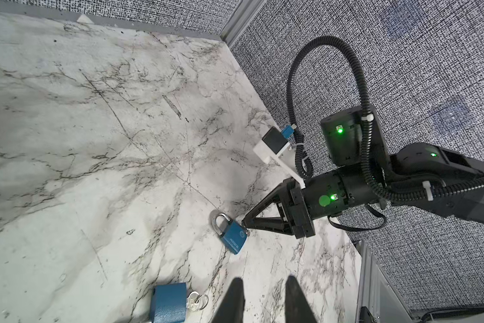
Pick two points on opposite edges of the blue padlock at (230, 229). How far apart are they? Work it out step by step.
Actual size ≈ 3.5 cm
Endpoints: (222, 240), (236, 222)
Apparent size = √((236 - 222)² + (240 - 222)²) = 23 px
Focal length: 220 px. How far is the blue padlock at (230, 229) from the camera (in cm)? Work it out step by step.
Distance = focal length · actual size / apparent size = 220 · 3.5 / 23 = 33.5 cm
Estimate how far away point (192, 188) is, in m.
0.33
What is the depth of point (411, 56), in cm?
48.2
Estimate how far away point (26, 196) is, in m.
0.20
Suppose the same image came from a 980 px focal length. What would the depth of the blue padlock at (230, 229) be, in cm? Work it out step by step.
Distance = focal length · actual size / apparent size = 980 · 3.5 / 23 = 149.1 cm
